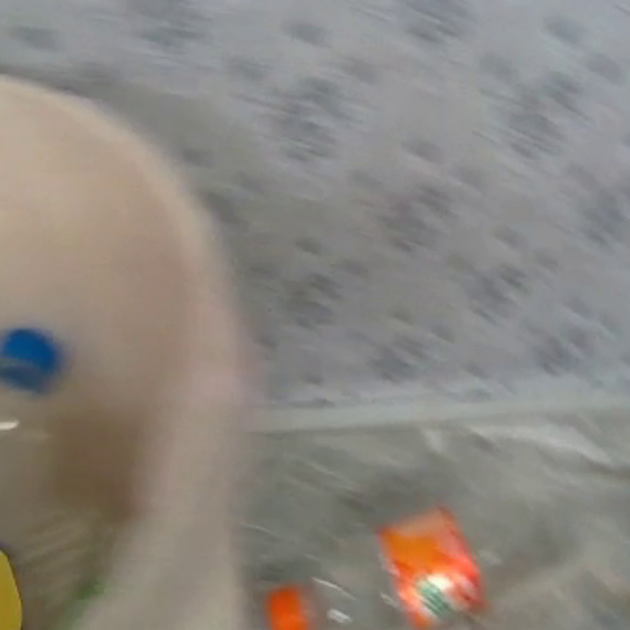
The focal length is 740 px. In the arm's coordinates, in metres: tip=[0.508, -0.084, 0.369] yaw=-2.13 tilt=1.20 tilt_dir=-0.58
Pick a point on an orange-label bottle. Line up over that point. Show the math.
Orange-label bottle: at (431, 568)
Where the gripper would land: below the picture
Error right in the picture ≈ 0.042 m
Error up in the picture ≈ 0.133 m
Picture right, in the arm's axes = (cos(yaw), sin(yaw)) = (cos(-2.13), sin(-2.13)) = (-0.531, -0.848)
Picture up, in the arm's axes = (-sin(yaw), cos(yaw)) = (0.848, -0.531)
Move = error right × picture right + error up × picture up = 0.042 × (-0.531, -0.848) + 0.133 × (0.848, -0.531) = (0.090, -0.106) m
Goal = tip + move = (0.508, -0.084) + (0.090, -0.106) = (0.598, -0.190) m
Length of the move = √(0.090² + (-0.106)²) = 0.139 m
Lined up already (within 0.02 m)? 0.139 ≥ 0.02, so no
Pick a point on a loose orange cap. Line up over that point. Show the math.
Loose orange cap: at (289, 615)
Where the gripper would land: below the picture
Error right in the picture ≈ -0.033 m
Error up in the picture ≈ 0.116 m
Picture right, in the arm's axes = (cos(yaw), sin(yaw)) = (cos(-2.13), sin(-2.13)) = (-0.531, -0.848)
Picture up, in the arm's axes = (-sin(yaw), cos(yaw)) = (0.848, -0.531)
Move = error right × picture right + error up × picture up = -0.033 × (-0.531, -0.848) + 0.116 × (0.848, -0.531) = (0.116, -0.034) m
Goal = tip + move = (0.508, -0.084) + (0.116, -0.034) = (0.624, -0.118) m
Length of the move = √(0.116² + (-0.034)²) = 0.121 m
Lined up already (within 0.02 m)? 0.121 ≥ 0.02, so no
